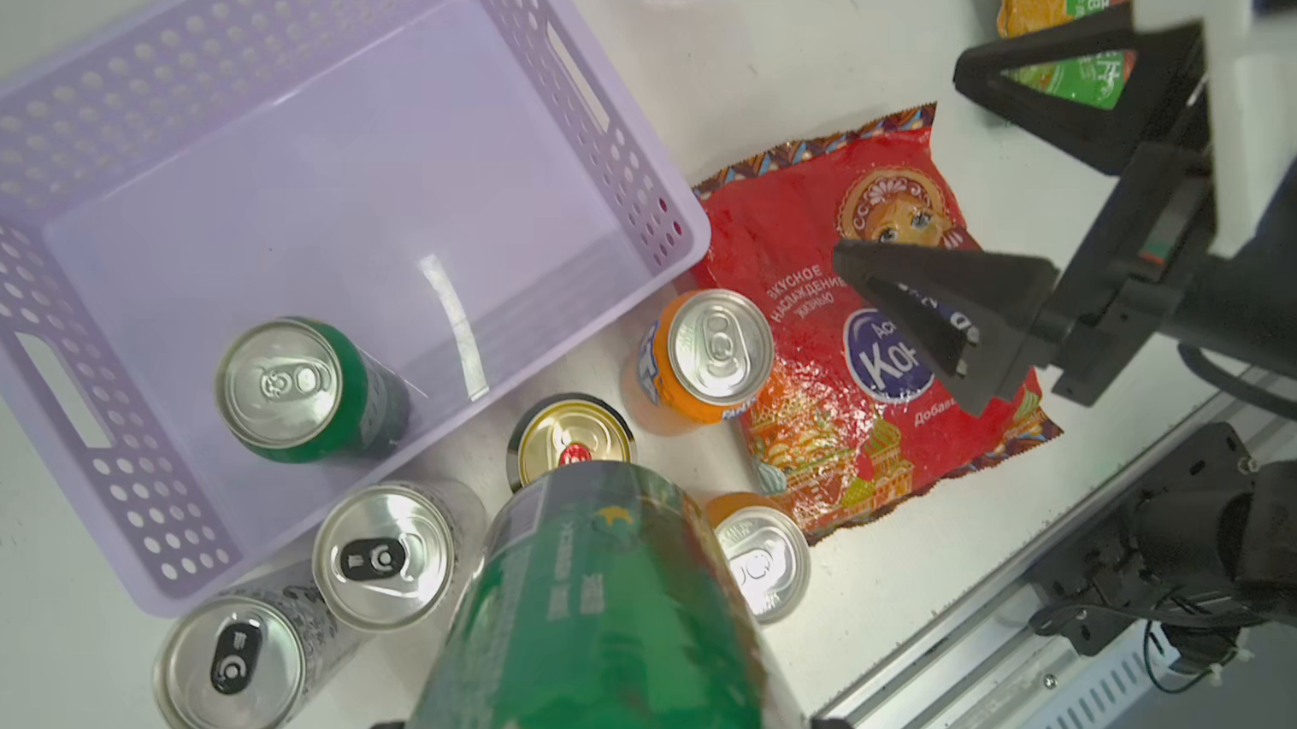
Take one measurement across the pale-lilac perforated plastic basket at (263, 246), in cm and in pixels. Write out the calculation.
True span ≈ 34.5 cm
Edge pixels: (9, 404), (595, 42)
Span in the image = √((595 − 9)² + (404 − 42)²) = 689 px
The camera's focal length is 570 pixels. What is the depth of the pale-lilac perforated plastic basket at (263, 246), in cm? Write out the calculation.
Depth = focal length × true span / span in the image = 570 × 34.5 / 689 = 28.5 cm
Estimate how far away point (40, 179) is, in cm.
32.9
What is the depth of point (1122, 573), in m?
0.393
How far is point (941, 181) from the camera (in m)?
0.388
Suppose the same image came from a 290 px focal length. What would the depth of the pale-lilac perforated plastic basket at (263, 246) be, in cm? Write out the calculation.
Depth = focal length × true span / span in the image = 290 × 34.5 / 689 = 14.5 cm
